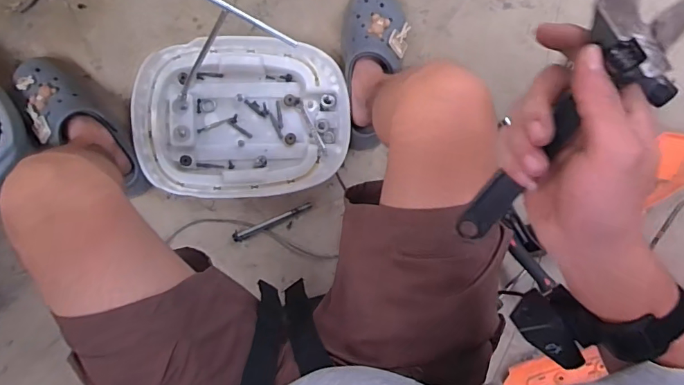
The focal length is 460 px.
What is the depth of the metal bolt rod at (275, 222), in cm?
81.3
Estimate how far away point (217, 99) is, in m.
0.778
